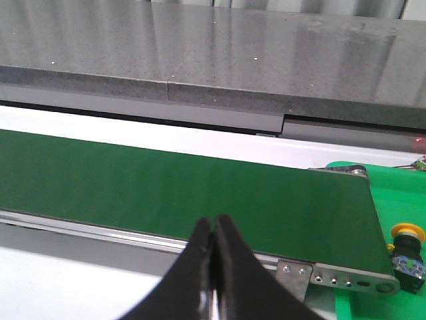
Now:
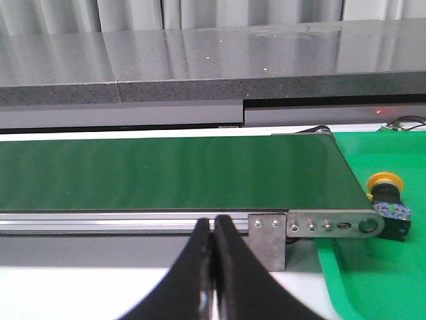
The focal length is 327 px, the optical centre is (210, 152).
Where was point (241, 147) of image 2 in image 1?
[279, 179]
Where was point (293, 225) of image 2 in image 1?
[318, 276]
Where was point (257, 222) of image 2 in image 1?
[286, 267]
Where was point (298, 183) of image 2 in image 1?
[328, 233]
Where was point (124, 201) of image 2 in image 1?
[172, 227]
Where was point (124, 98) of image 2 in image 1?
[172, 97]
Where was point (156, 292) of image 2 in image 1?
on the gripper
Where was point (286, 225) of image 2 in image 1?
[311, 274]
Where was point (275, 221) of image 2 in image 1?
[302, 269]
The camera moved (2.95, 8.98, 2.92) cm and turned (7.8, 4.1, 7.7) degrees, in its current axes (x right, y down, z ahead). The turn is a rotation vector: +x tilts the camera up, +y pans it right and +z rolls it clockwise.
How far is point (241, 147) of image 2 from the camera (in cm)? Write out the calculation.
Match in image 1: (279, 179)
Lens distortion: small
Corrected for the turn = (279, 179) rotated by (-7.8, -4.1, -7.7) degrees = (262, 216)
Shift in y = 216 − 147 = 69 px
Pixels from centre = 216 − 152 = 64 px
Depth = (focal length × move down − pixels from centre × move ahead) ÷ shift = (327 × 8.98 − 64 × 2.92) ÷ 69 = (2936.46 − 186.88) ÷ 69 = 2749.58 ÷ 69 = 39.8 cm
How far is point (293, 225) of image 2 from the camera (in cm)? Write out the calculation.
Match in image 1: (318, 276)
Lens distortion: small
Corrected for the turn = (318, 276) rotated by (-7.8, -4.1, -7.7) degrees = (317, 311)
Shift in y = 311 − 225 = 86 px
Pixels from centre = 311 − 152 = 159 px
Depth = (focal length × move down − pixels from centre × move ahead) ÷ shift = (327 × 8.98 − 159 × 2.92) ÷ 86 = (2936.46 − 464.28) ÷ 86 = 2472.18 ÷ 86 = 28.7 cm
